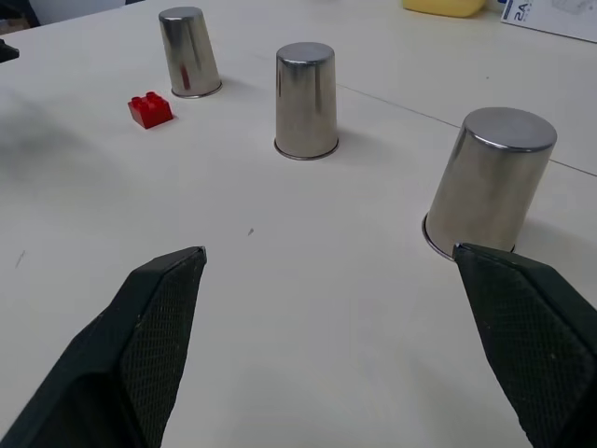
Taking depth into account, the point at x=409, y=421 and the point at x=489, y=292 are 8 centimetres apart.
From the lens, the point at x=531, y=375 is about 7 centimetres away.
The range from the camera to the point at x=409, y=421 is 14 centimetres.
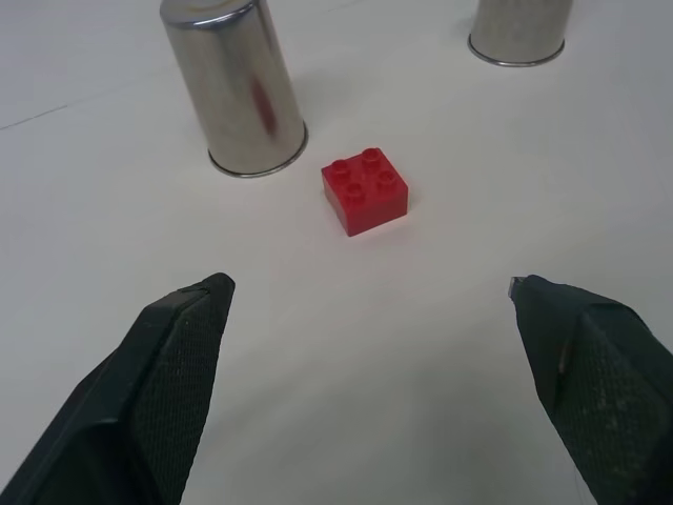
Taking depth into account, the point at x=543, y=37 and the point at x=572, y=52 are 3 centimetres apart.
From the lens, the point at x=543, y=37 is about 24 centimetres away.
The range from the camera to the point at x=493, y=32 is 25 centimetres.
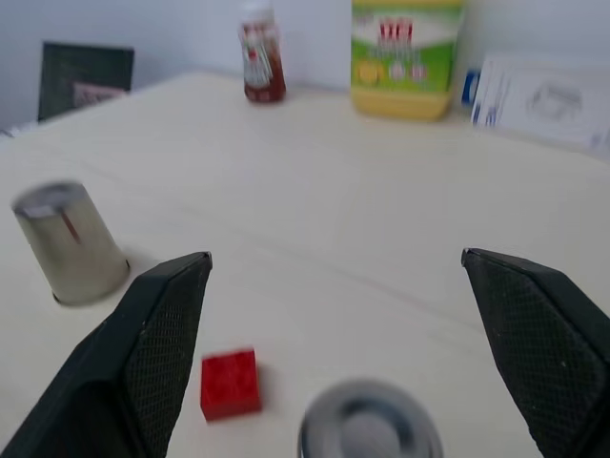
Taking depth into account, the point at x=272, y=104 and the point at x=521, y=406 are 61 centimetres apart.
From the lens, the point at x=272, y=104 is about 63 centimetres away.
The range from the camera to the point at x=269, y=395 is 21 centimetres.
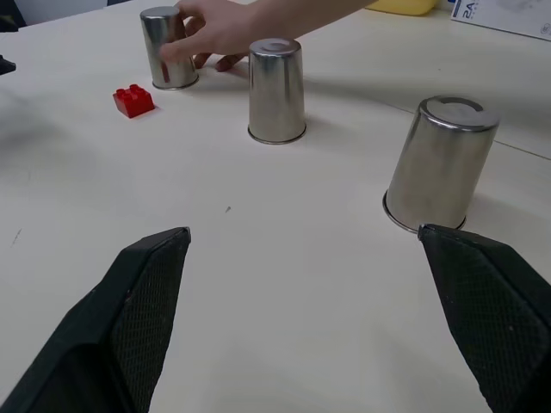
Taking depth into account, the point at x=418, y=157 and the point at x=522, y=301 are 16 centimetres apart.
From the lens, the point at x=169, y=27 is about 37 centimetres away.
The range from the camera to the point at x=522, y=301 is 6 centimetres.
